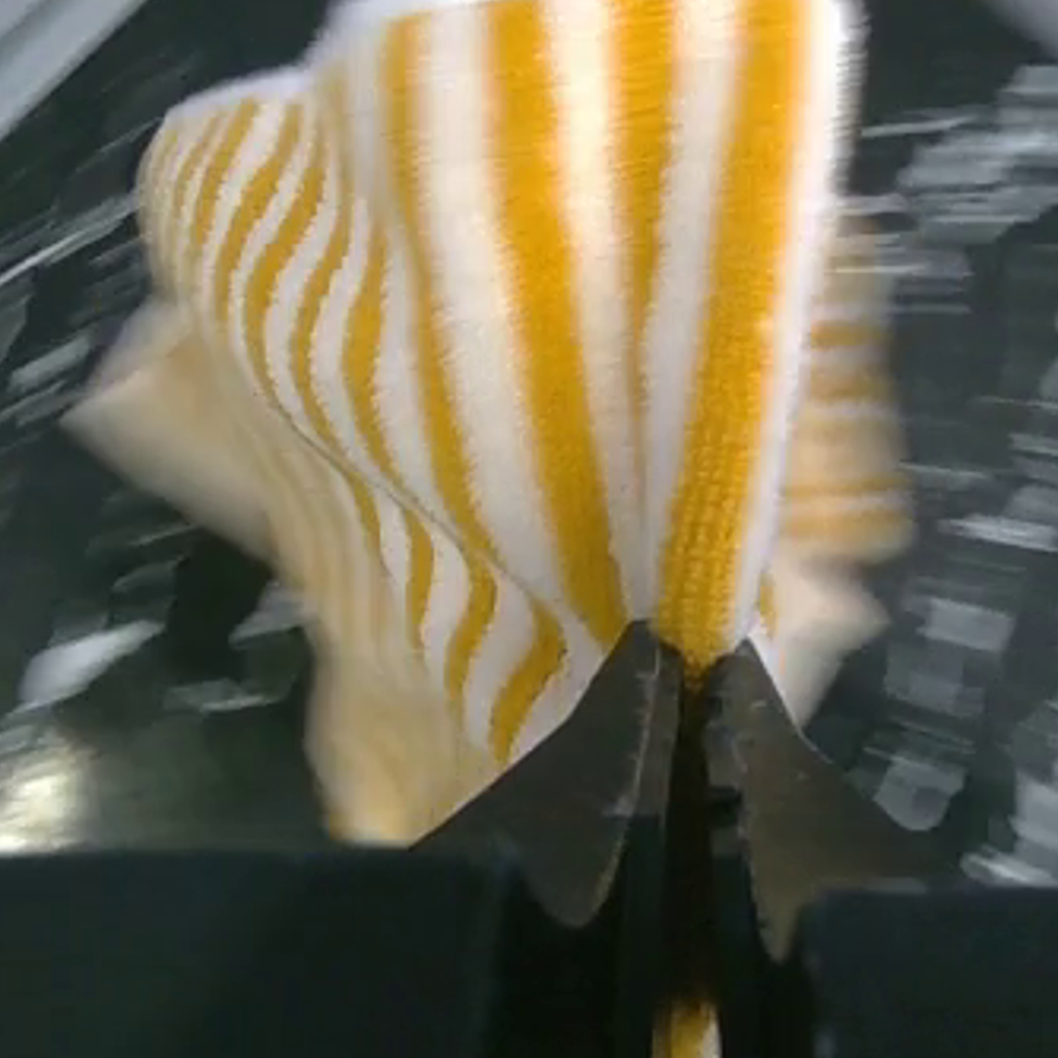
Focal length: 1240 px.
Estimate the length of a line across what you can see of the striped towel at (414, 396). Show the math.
True size: about 25.2 cm
Edges: (81, 431), (881, 349)
Size in the image = sqrt((881 - 81)^2 + (431 - 349)^2) = 804 px
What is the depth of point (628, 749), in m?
0.103
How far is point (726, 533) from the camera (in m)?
0.129
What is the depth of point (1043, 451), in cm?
44.4
